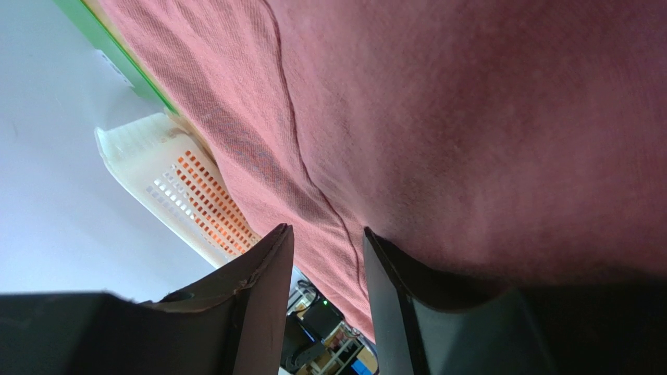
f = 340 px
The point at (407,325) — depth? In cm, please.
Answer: 6.3 cm
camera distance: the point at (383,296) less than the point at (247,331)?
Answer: no
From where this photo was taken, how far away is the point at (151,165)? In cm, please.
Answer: 43.5 cm
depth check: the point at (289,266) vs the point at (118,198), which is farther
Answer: the point at (118,198)
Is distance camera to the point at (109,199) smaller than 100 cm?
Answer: yes
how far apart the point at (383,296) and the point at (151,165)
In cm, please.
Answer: 42.6 cm
